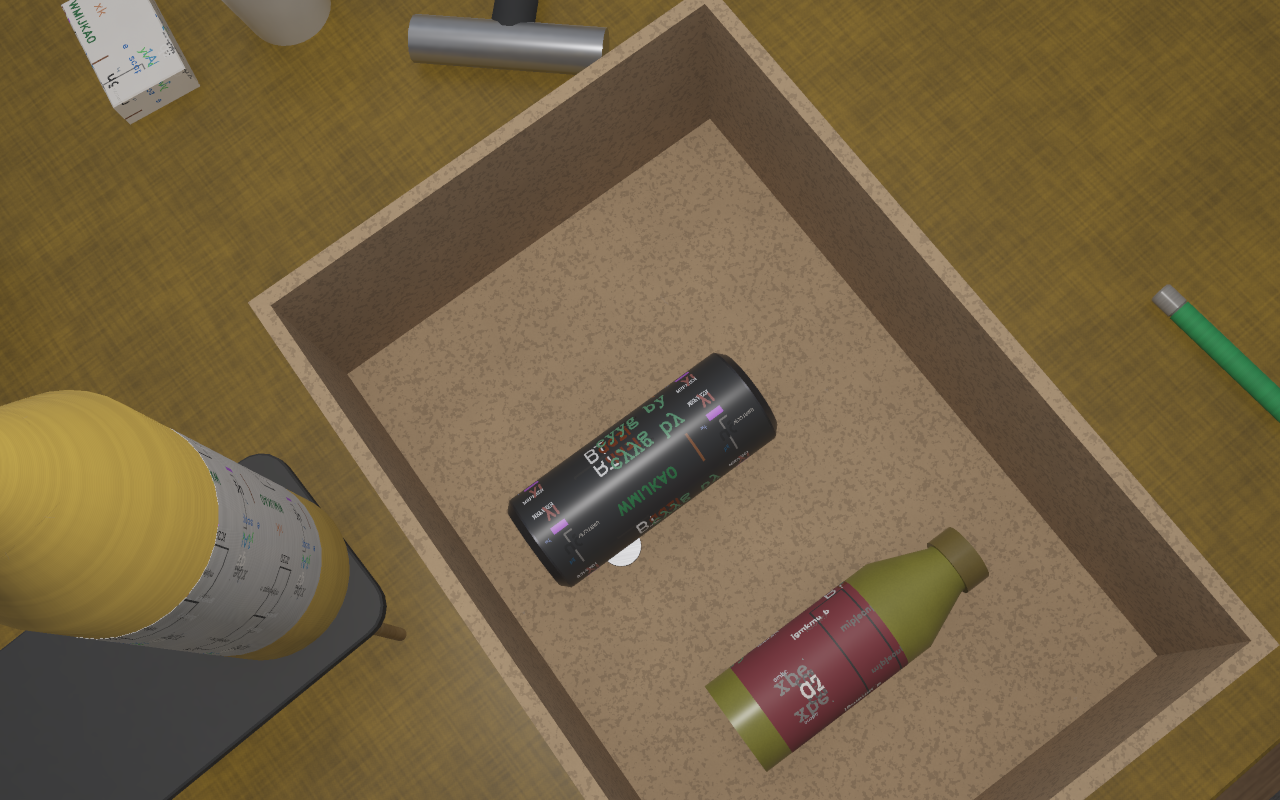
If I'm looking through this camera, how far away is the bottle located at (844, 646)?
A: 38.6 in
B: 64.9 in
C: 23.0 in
C
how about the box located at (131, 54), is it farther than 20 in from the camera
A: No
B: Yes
B
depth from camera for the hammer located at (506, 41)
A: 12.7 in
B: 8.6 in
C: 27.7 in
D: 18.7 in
C
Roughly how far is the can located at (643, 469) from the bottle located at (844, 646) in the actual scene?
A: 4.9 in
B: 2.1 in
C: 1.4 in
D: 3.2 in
A
